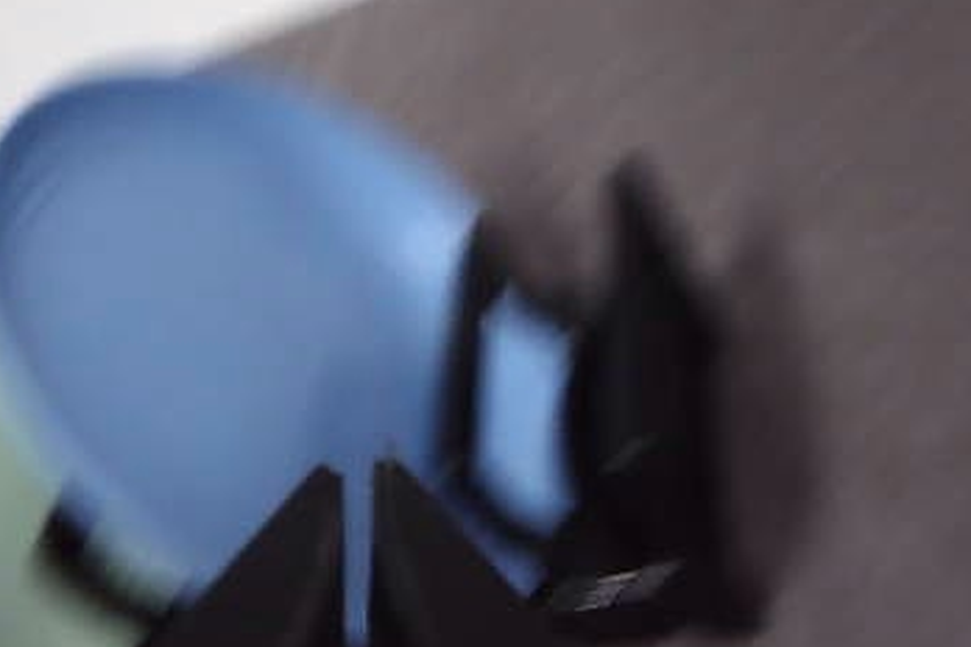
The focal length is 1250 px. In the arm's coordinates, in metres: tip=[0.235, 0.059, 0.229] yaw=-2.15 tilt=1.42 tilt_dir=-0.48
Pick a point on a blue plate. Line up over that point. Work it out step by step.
Blue plate: pixel (213, 263)
Going straight down, the gripper lands: below the image
Gap right in the image ≈ -0.099 m
Gap up in the image ≈ 0.222 m
Image right, in the arm's axes = (cos(yaw), sin(yaw)) = (cos(-2.15), sin(-2.15)) = (-0.547, -0.837)
Image up, in the arm's axes = (-sin(yaw), cos(yaw)) = (0.837, -0.547)
Move = gap right × image right + gap up × image up = -0.099 × (-0.547, -0.837) + 0.222 × (0.837, -0.547) = (0.240, -0.039) m
Target = tip + move = (0.235, 0.059) + (0.240, -0.039) = (0.475, 0.020) m
Distance to move = √(0.240² + (-0.039)²) = 0.243 m
Lined up to begin with (within 0.02 m)? 0.243 ≥ 0.02, so no
